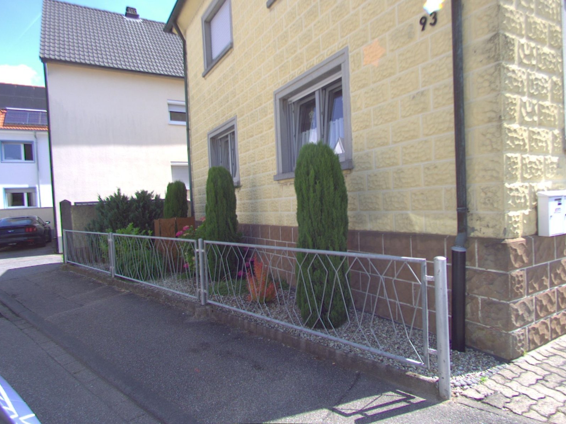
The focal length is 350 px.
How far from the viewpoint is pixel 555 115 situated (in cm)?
319

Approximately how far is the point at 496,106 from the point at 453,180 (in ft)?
2.26

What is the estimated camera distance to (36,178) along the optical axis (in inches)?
875

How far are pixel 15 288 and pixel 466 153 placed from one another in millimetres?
8591

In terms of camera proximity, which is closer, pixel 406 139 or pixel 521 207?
pixel 521 207

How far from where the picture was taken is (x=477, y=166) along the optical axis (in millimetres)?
3035

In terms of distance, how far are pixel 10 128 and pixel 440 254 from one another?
26205 mm

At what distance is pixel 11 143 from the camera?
21.8m

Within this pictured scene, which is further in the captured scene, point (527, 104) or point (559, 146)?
point (559, 146)

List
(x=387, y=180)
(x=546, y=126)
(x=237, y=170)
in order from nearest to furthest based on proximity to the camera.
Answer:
(x=546, y=126)
(x=387, y=180)
(x=237, y=170)

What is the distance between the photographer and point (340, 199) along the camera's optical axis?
3.77m

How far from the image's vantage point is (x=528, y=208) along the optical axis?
9.72 feet

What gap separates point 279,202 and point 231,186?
3.32 feet

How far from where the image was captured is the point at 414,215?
3.65 metres

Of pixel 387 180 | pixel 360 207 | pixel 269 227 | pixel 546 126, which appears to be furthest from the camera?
pixel 269 227

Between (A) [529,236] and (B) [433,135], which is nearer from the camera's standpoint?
(A) [529,236]

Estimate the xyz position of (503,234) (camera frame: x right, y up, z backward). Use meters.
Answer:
(1.78, -0.18, -2.87)

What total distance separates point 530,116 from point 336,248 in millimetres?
2057

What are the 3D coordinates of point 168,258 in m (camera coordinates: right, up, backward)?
(-2.41, -0.96, -7.43)

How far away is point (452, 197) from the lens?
3.24 m

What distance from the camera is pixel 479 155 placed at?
119 inches

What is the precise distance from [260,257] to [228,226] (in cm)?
85

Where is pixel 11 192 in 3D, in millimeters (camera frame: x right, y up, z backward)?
(-16939, 1212, -21798)
